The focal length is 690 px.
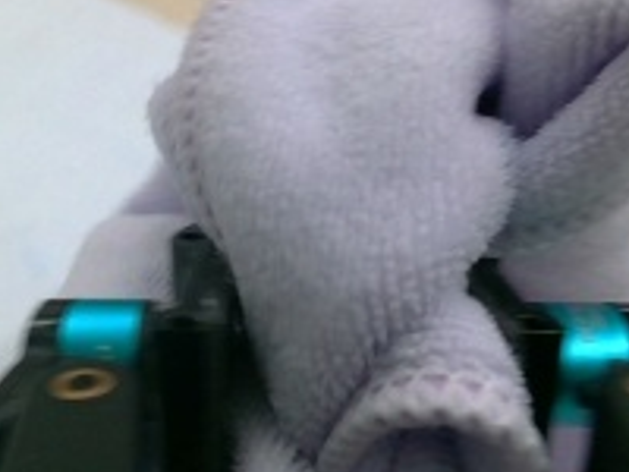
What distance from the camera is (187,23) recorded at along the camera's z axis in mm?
411

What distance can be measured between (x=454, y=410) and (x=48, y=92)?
28.3cm

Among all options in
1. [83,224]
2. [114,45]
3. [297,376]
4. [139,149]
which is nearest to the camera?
[297,376]

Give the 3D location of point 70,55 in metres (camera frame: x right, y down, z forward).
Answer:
(-0.124, -0.091, 0.337)

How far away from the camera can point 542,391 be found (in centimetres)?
8.2

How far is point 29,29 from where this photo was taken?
0.35m

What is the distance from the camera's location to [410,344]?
0.08 m

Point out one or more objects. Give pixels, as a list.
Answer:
- towel [382,152]

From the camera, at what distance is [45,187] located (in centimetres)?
25.5

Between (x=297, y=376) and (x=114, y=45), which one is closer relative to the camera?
(x=297, y=376)

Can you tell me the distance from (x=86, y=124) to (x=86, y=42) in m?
0.08

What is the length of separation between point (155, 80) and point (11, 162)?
10.1 cm

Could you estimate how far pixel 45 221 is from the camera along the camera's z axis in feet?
0.79

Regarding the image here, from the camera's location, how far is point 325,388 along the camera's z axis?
0.261 feet

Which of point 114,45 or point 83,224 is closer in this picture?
point 83,224

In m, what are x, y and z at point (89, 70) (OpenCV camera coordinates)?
(-0.111, -0.081, 0.330)

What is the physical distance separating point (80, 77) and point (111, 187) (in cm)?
8.8

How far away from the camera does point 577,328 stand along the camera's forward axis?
0.273ft
